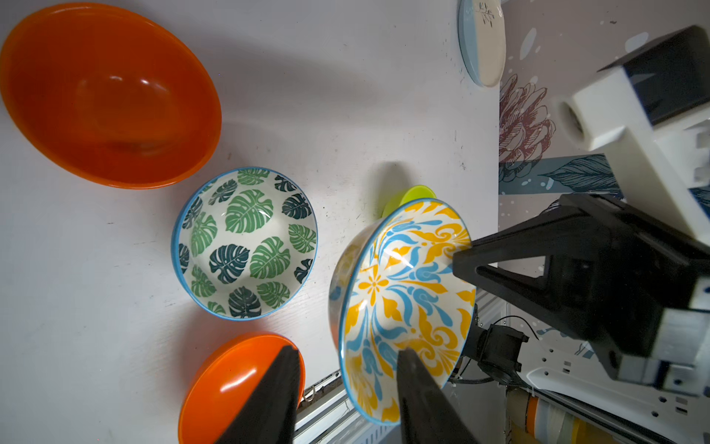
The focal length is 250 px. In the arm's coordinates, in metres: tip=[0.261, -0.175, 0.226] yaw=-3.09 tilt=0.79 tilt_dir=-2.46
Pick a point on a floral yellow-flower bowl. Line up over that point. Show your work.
Floral yellow-flower bowl: at (400, 302)
Where the gripper would land: (228, 268)
Error right in the picture ≈ 0.089 m
Error up in the picture ≈ -0.015 m
Picture right, in the arm's axes = (cos(yaw), sin(yaw)) = (cos(-3.09), sin(-3.09)) = (-0.999, -0.052)
Picture up, in the arm's axes = (-sin(yaw), cos(yaw)) = (0.052, -0.999)
Move = error right × picture right + error up × picture up = 0.089 × (-0.999, -0.052) + (-0.015) × (0.052, -0.999) = (-0.090, 0.010) m
New position = tip + move = (0.261, -0.175) + (-0.090, 0.010) = (0.171, -0.165) m
Distance to move = √((-0.090)² + 0.010²) = 0.091 m
Lined up before moving (within 0.02 m)? 0.091 ≥ 0.02, so no
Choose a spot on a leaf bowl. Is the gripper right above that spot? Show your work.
Leaf bowl: at (245, 233)
Where the gripper would land: (228, 268)
Error right in the picture ≈ 0.017 m
Error up in the picture ≈ 0.030 m
Picture right, in the arm's axes = (cos(yaw), sin(yaw)) = (cos(-3.09), sin(-3.09)) = (-0.999, -0.052)
Picture up, in the arm's axes = (-sin(yaw), cos(yaw)) = (0.052, -0.999)
Move = error right × picture right + error up × picture up = 0.017 × (-0.999, -0.052) + 0.030 × (0.052, -0.999) = (-0.015, -0.031) m
New position = tip + move = (0.261, -0.175) + (-0.015, -0.031) = (0.246, -0.206) m
Distance to move = √((-0.015)² + (-0.031)²) = 0.034 m
Lined up (within 0.02 m)? 0.034 ≥ 0.02, so no
